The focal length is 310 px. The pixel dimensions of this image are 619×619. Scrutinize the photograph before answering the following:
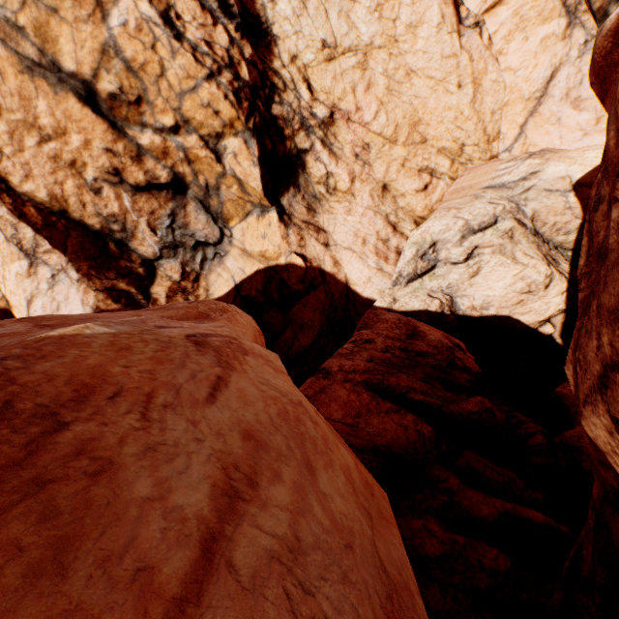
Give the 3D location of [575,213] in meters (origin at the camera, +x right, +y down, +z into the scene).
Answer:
(10.14, -3.66, 11.77)

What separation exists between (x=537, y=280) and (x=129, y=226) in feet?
61.0

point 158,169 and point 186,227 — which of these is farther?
point 186,227

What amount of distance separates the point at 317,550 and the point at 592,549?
5.42 metres

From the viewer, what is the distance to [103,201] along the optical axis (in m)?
14.8

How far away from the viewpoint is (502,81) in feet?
51.4

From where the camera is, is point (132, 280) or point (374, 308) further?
point (132, 280)

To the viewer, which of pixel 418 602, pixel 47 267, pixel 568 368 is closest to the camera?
pixel 418 602

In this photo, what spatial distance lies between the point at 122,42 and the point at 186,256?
29.6ft

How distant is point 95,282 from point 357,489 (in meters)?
16.1

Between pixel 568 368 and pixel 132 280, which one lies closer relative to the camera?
pixel 568 368

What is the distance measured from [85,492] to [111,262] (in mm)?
16826

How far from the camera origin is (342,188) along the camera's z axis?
16.2m

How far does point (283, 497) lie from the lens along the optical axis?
5.24 ft

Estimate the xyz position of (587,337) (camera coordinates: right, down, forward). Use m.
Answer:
(3.80, 0.38, 4.23)

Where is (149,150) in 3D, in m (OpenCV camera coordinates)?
(-7.14, -7.10, 13.80)

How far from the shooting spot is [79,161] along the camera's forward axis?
13.7 m

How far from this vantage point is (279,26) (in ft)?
47.1

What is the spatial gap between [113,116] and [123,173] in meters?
2.27

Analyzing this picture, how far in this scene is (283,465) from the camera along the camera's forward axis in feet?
5.89

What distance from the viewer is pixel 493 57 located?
15680 mm

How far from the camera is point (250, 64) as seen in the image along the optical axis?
1334 centimetres

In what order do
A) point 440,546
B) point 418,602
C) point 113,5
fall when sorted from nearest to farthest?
1. point 418,602
2. point 440,546
3. point 113,5
